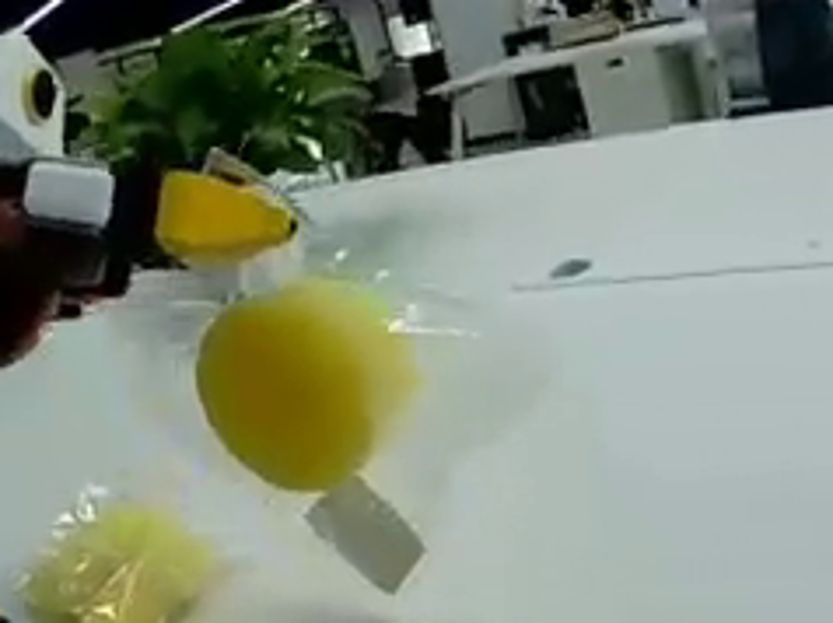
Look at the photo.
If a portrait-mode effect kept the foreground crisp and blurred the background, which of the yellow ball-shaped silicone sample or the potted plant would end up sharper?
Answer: the yellow ball-shaped silicone sample
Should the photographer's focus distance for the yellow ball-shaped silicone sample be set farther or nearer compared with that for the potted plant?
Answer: nearer
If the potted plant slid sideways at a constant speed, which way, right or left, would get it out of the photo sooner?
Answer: left
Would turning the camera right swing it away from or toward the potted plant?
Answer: away from
